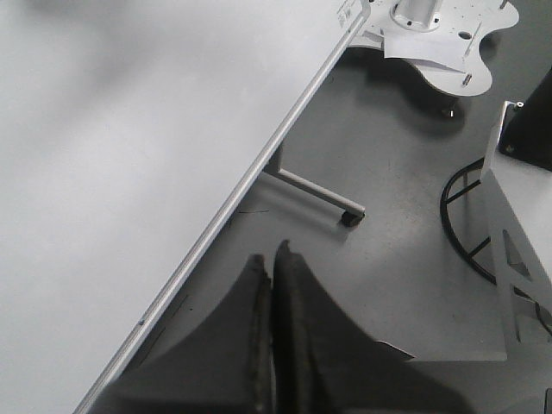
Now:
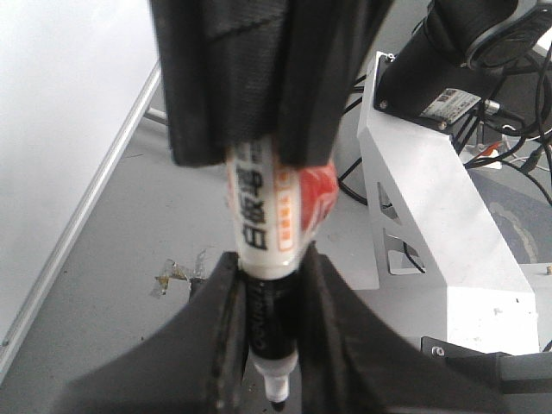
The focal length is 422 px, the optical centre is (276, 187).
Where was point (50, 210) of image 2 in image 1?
[192, 217]
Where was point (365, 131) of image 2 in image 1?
[488, 173]
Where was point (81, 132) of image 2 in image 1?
[224, 156]
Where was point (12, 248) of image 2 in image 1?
[160, 241]
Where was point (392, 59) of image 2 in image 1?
[521, 107]
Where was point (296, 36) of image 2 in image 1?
moved
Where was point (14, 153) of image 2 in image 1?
[173, 164]
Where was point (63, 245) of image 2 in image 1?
[197, 249]
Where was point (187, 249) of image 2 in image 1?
hidden
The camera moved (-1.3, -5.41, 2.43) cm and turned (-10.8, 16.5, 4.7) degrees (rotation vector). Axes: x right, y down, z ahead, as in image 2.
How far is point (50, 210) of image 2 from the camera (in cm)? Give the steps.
Match in image 1: (192, 217)
Lens distortion: small
Corrected for the turn = (192, 217) rotated by (10.8, -16.5, -4.7) degrees = (53, 149)
Parallax in y = 149 - 210 = -61 px
Pixels from centre = 149 - 187 = -38 px
Depth = (focal length × move down - pixels from centre × move ahead) / parallax = (422 × (-5.41) - (-38) × 2.43) / (-61) = (-2283.02 - (-92.34)) / (-61) = -2190.68 / (-61) = 35.9 cm
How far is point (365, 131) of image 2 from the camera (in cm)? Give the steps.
Match in image 1: (488, 173)
Lens distortion: small
Corrected for the turn = (488, 173) rotated by (10.8, -16.5, -4.7) degrees = (350, 85)
Parallax in y = 85 - 131 = -46 px
Pixels from centre = 85 - 187 = -102 px
Depth = (focal length × move down - pixels from centre × move ahead) / parallax = (422 × (-5.41) - (-102) × 2.43) / (-46) = (-2283.02 - (-247.86)) / (-46) = -2035.16 / (-46) = 44.2 cm
